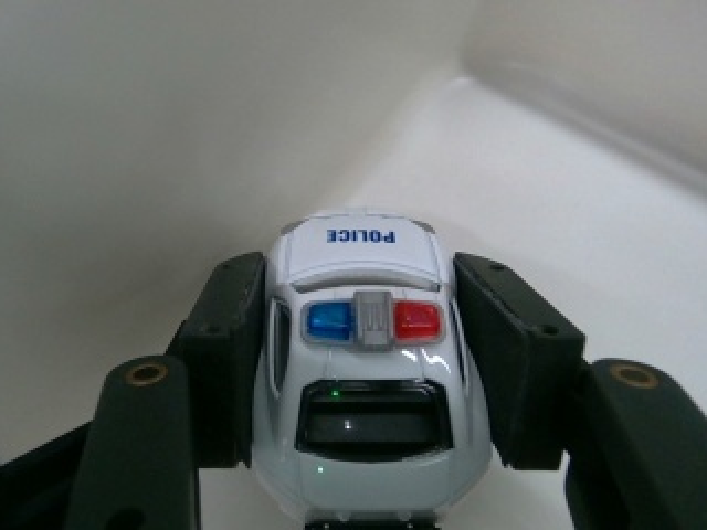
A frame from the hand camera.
Give me the range from the camera to the point at (113, 104). Give it in inches. Answer in JSON.
=> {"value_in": 2.5}
Given the point at (323, 96) and the point at (652, 312), return the one closer to the camera. Answer in JSON.
=> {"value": "point at (323, 96)"}
So is the point at (215, 338) further from the camera than 6 in, would you say? Answer in JSON.
=> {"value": false}
Say the depth of the point at (67, 113). Give it in inches. Answer in JSON.
=> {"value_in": 2.3}
From this vantage point, how far off is the point at (292, 113)? Give it in inches. Answer in JSON.
=> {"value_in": 3.8}
How far away does the point at (317, 85) sit from the point where this was shot? Give it in inches. Answer in JSON.
=> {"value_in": 3.9}
For the log: distance between the point at (652, 312) and the point at (323, 96)? Give it in inches. Answer in JSON.
=> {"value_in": 3.8}
